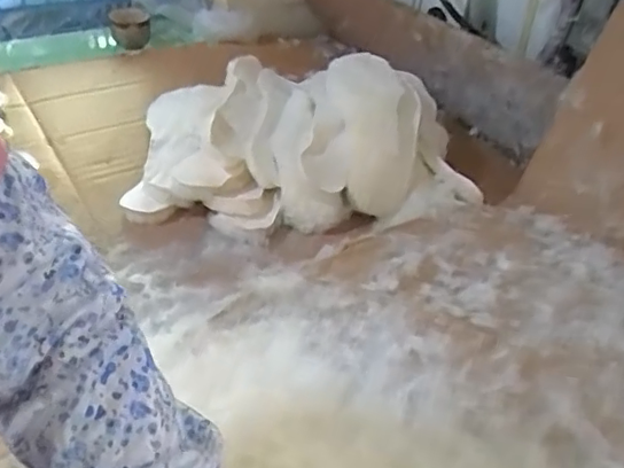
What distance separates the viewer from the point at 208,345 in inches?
21.30

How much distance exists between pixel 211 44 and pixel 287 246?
1.738 feet

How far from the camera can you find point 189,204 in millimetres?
711

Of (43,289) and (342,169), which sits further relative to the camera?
(342,169)

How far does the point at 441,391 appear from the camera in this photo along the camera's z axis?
20.06 inches

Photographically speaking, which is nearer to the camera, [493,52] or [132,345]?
[132,345]

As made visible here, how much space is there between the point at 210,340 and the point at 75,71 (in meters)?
0.593

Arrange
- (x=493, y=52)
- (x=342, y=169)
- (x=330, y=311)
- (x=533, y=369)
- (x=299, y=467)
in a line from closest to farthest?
1. (x=299, y=467)
2. (x=533, y=369)
3. (x=330, y=311)
4. (x=342, y=169)
5. (x=493, y=52)

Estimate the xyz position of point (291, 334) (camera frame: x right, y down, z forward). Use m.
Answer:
(-0.018, 0.088, 0.563)

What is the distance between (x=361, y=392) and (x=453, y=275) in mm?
149

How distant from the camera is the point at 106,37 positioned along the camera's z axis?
3.632 ft

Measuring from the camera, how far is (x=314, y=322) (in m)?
0.573

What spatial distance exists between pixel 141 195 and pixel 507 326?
0.412 metres

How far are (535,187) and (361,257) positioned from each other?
257 mm

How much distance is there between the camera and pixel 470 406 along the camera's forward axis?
502 mm

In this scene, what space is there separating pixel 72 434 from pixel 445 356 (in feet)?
1.044

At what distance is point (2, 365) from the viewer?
28.7 centimetres

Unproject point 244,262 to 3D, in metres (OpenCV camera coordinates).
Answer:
(-0.068, 0.029, 0.654)

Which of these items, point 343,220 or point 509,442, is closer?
point 509,442

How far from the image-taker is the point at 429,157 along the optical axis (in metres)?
0.792

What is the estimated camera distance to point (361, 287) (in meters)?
0.570

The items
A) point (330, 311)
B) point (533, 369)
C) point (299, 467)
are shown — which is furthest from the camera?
point (330, 311)

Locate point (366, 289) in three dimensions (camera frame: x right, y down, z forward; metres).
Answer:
(0.048, 0.049, 0.570)
